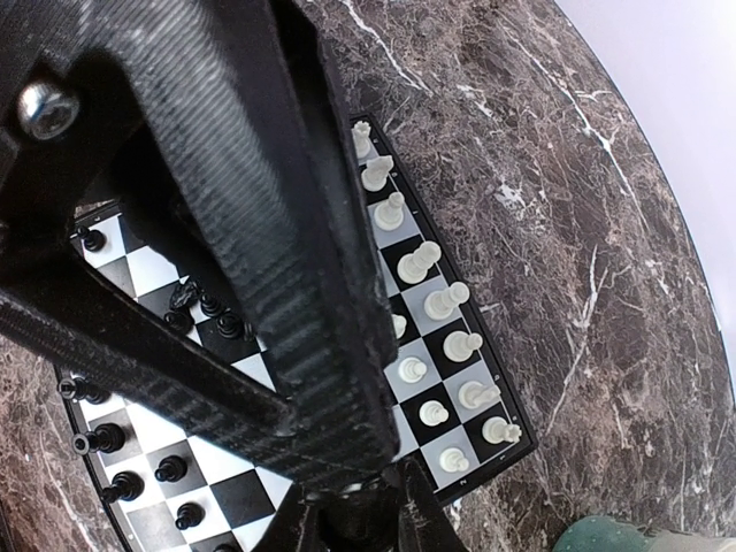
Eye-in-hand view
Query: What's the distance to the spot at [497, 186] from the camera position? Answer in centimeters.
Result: about 30.8 centimetres
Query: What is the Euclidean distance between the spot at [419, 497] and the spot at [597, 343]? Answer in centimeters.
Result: about 28.2 centimetres
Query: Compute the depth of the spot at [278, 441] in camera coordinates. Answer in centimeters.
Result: about 5.2 centimetres
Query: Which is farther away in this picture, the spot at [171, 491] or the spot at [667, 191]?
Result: the spot at [667, 191]
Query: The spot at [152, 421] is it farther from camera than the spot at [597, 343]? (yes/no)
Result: no
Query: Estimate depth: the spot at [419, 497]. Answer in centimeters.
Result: about 7.2 centimetres
